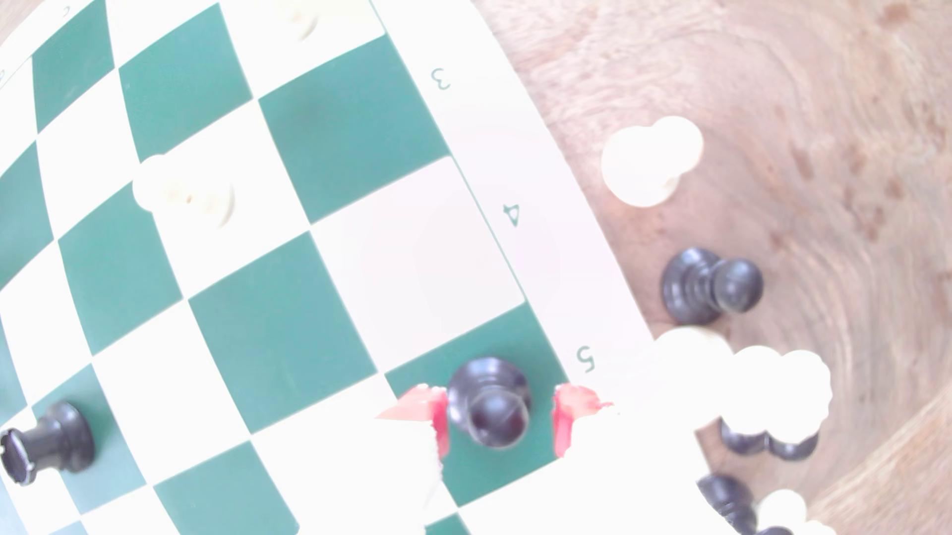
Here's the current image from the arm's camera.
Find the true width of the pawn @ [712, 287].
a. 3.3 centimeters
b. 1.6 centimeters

b. 1.6 centimeters

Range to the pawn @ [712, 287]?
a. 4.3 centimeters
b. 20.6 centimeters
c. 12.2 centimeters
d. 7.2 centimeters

c. 12.2 centimeters

